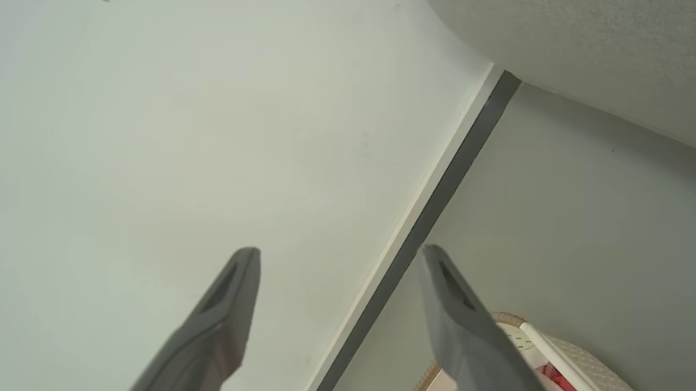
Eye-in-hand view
| depth diff point (446, 196) - point (489, 25) | 15.1 inches |
| range point (565, 150) to point (256, 87) | 17.4 inches |
| point (256, 87) depth estimate | 22.5 inches |
